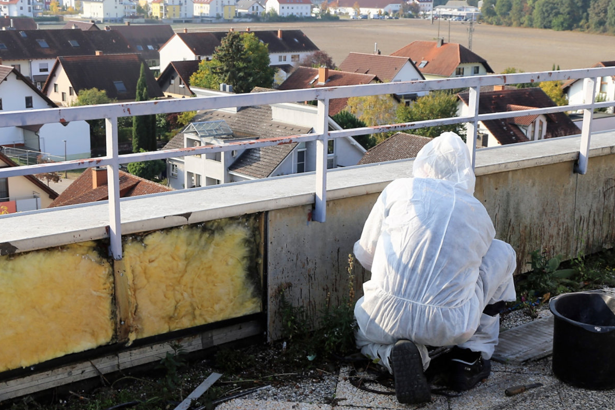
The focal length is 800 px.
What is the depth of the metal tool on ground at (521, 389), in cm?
466.4
